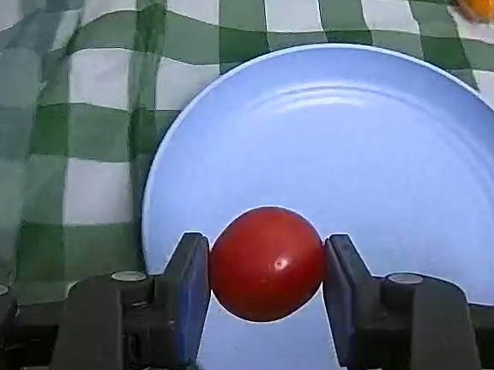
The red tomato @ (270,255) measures 3 cm across.
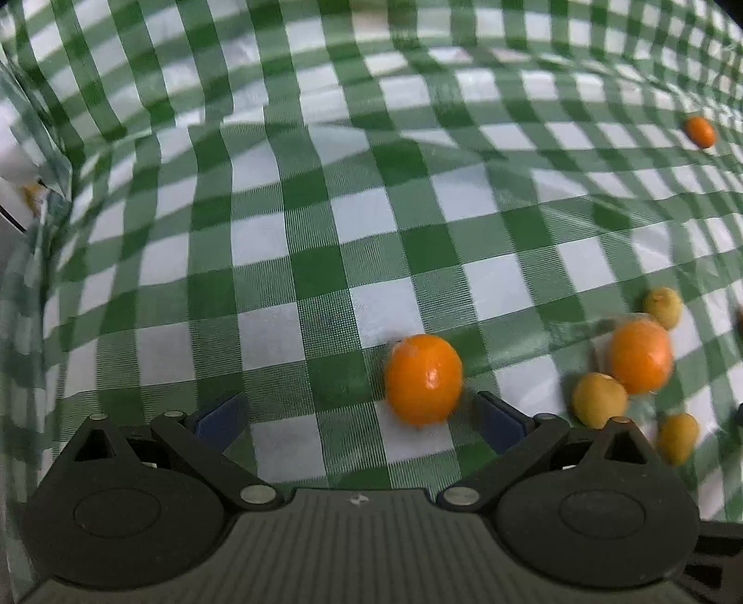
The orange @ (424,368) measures 3 cm across.
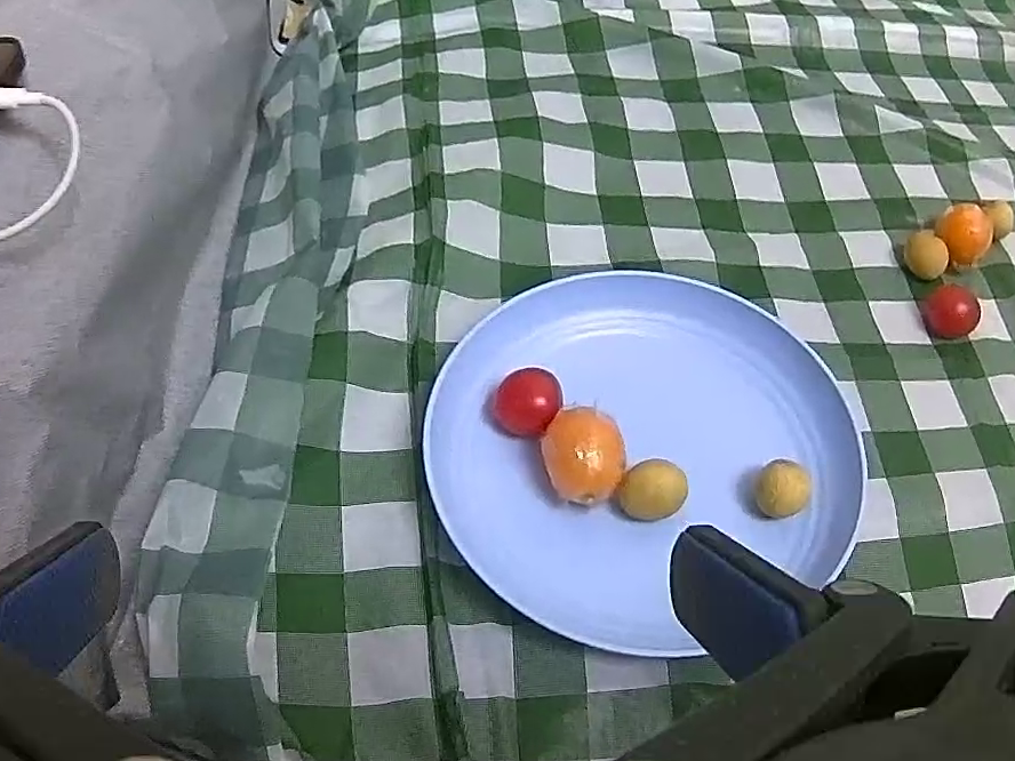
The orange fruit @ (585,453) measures 3 cm across.
